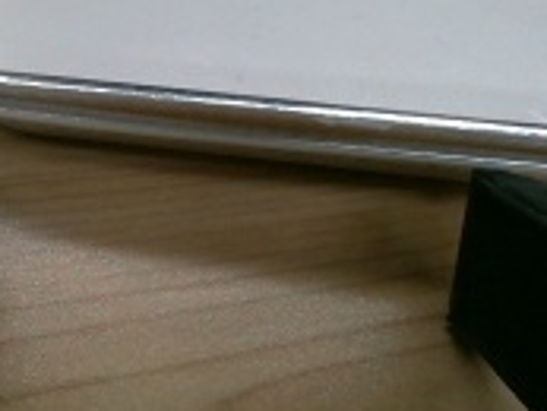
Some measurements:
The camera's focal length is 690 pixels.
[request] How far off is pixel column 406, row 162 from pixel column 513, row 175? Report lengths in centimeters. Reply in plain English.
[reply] The vector from pixel column 513, row 175 to pixel column 406, row 162 has a length of 1.5 cm.
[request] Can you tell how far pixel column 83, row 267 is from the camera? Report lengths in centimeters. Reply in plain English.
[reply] Measured from the camera, pixel column 83, row 267 is 10.5 cm away.
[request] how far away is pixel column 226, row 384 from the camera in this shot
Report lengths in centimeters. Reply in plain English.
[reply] The distance between the lens and pixel column 226, row 384 is 10.1 cm.
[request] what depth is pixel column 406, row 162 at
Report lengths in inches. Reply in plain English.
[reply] From the viewpoint of this photo, pixel column 406, row 162 is 4.2 in away.
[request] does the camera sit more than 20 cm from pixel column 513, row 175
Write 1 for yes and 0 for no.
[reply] 0
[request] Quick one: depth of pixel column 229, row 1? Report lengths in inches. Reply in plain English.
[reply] The distance between the lens and pixel column 229, row 1 is 4.9 in.
